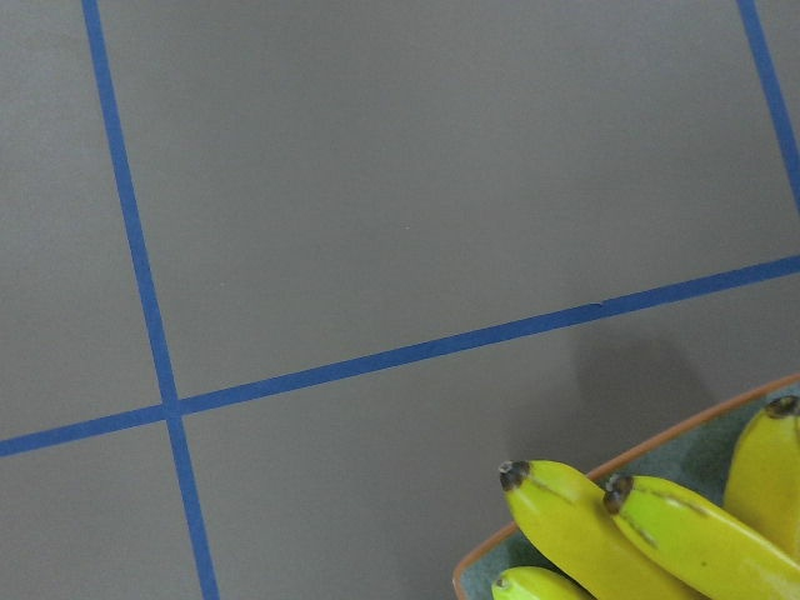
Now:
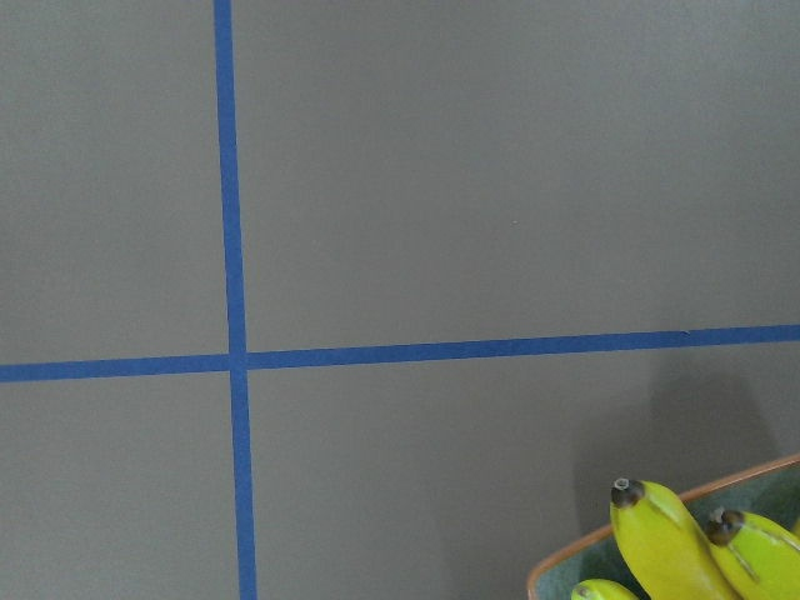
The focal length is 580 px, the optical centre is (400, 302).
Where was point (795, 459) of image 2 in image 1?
[708, 413]
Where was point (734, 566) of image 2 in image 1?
[632, 533]
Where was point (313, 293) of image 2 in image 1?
[229, 332]
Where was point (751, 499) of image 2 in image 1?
[678, 461]
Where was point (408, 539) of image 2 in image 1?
[360, 554]
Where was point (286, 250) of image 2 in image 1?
[198, 297]
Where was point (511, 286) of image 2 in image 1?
[416, 291]
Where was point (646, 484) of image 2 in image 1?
[533, 463]
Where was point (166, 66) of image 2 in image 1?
[65, 151]
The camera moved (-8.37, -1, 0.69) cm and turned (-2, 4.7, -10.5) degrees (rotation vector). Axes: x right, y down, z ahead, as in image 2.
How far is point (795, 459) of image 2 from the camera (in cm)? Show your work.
Same point in image 1: (708, 413)
Lens distortion: small
Corrected for the turn = (708, 413) rotated by (2, -4.7, 10.5) degrees = (626, 436)
Disparity in x = 626 - 795 = -169 px
Pixels from centre = 626 - 400 = 226 px
Depth = (focal length · move right - pixels from centre · move ahead) / disparity = (580 · (-8.37) - 226 · 0.69) / (-169) = (-4854.6 - 155.94) / (-169) = -5010.54 / (-169) = 29.6 cm
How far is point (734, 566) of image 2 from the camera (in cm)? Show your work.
Same point in image 1: (632, 533)
Lens distortion: small
Corrected for the turn = (632, 533) rotated by (2, -4.7, 10.5) degrees = (534, 537)
Disparity in x = 534 - 734 = -200 px
Pixels from centre = 534 - 400 = 134 px
Depth = (focal length · move right - pixels from centre · move ahead) / disparity = (580 · (-8.37) - 134 · 0.69) / (-200) = (-4854.6 - 92.46) / (-200) = -4947.06 / (-200) = 24.7 cm
